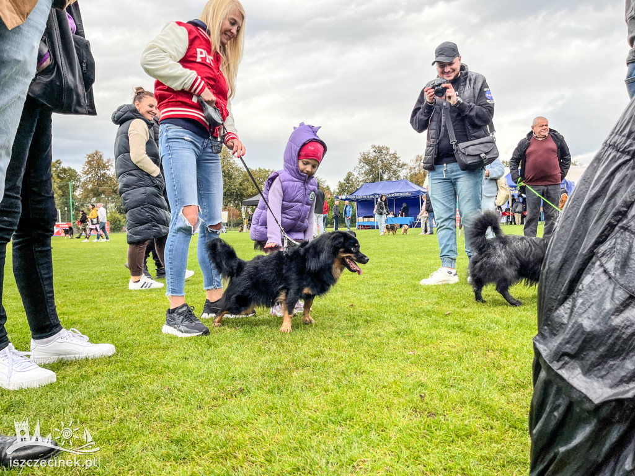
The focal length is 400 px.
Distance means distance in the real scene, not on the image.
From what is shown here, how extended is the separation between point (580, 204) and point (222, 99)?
3.04 meters

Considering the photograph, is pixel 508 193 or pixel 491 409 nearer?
pixel 491 409

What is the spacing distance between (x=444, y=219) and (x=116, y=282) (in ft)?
16.8

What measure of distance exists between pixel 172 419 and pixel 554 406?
1.54 meters

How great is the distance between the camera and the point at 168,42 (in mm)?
2947

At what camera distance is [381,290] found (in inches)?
199

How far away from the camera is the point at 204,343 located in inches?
118

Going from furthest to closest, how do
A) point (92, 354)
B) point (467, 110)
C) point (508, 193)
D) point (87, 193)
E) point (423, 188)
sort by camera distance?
point (87, 193), point (423, 188), point (508, 193), point (467, 110), point (92, 354)

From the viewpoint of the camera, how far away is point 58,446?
5.03 feet

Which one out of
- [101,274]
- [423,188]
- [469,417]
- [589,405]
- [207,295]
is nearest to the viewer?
[589,405]

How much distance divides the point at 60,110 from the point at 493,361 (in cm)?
280

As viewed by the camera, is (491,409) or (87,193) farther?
(87,193)

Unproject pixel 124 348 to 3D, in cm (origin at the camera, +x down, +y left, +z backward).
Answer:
(79, 139, -291)

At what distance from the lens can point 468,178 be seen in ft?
16.8

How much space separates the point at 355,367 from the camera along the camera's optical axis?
93.7 inches

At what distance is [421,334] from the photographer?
9.82 ft

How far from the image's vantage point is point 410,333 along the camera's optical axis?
3072 millimetres

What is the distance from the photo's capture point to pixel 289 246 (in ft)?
12.4

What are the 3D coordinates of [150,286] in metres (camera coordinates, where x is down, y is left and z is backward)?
(0.70, 2.41, -5.85)

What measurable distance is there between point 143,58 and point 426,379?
2789 millimetres

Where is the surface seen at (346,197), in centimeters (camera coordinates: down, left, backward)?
(-346, -251, -3441)

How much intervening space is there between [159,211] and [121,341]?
3043 millimetres

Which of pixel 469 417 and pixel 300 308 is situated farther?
pixel 300 308
